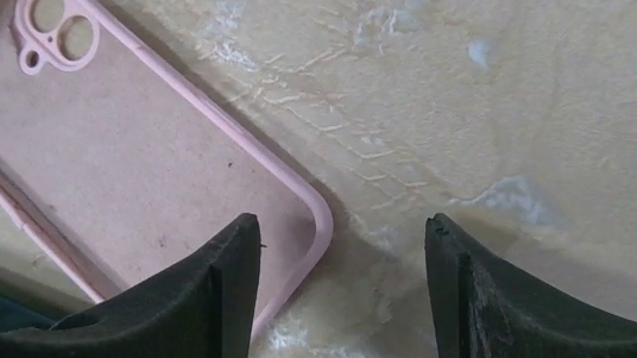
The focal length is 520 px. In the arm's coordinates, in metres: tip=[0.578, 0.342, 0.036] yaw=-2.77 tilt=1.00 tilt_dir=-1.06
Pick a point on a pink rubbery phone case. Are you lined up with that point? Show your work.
Pink rubbery phone case: at (119, 168)
Spot straight below the gripper: (353, 222)
Error right in the picture ≈ -0.084 m
Error up in the picture ≈ 0.019 m
Picture right, in the arm's axes = (cos(yaw), sin(yaw)) = (cos(-2.77), sin(-2.77)) = (-0.932, -0.363)
Picture up, in the arm's axes = (-sin(yaw), cos(yaw)) = (0.363, -0.932)
Move = error right × picture right + error up × picture up = -0.084 × (-0.932, -0.363) + 0.019 × (0.363, -0.932) = (0.085, 0.013) m
New position = tip + move = (0.578, 0.342) + (0.085, 0.013) = (0.663, 0.355) m
Length of the move = √(0.085² + 0.013²) = 0.086 m
Lined up (within 0.02 m)? 0.086 ≥ 0.02, so no
